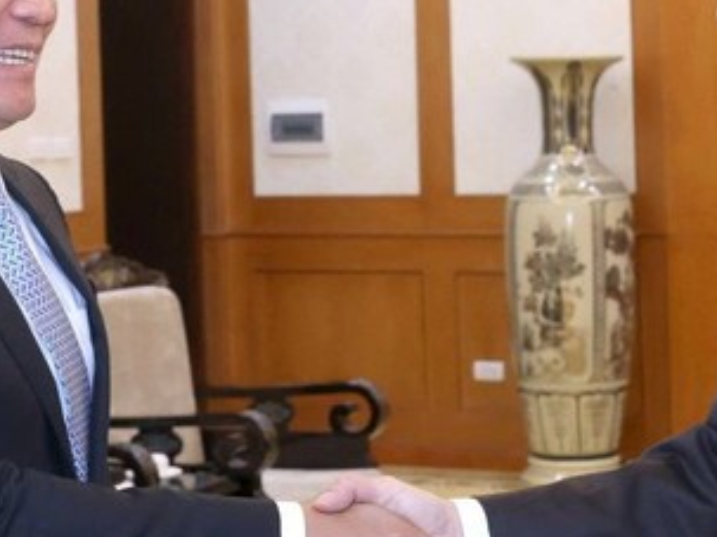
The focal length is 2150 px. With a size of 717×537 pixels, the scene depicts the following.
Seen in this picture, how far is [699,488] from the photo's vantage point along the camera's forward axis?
235 centimetres

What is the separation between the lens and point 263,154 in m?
9.37

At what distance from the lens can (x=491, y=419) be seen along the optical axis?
29.5 ft

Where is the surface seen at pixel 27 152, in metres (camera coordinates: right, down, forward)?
(-1.26, -0.44, 8.21)

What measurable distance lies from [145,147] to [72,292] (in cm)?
734

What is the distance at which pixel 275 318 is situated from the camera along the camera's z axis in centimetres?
942

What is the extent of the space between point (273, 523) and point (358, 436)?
184 inches

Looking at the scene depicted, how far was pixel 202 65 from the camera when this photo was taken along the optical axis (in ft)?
30.7

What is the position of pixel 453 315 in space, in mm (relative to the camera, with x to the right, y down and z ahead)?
(397, 198, 9003)

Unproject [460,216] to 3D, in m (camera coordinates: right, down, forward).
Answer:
(0.42, -0.22, 8.94)

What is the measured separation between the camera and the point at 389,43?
903 centimetres

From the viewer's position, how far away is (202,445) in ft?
22.1

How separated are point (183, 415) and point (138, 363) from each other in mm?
273

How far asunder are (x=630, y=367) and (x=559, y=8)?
4.88 ft

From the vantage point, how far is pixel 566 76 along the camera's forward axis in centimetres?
819

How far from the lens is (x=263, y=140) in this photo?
9.36 meters

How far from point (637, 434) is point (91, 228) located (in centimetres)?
236

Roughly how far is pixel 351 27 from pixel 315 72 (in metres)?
0.26

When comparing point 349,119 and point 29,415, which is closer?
point 29,415

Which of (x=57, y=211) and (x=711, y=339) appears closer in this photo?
(x=57, y=211)

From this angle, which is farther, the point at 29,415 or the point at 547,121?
the point at 547,121
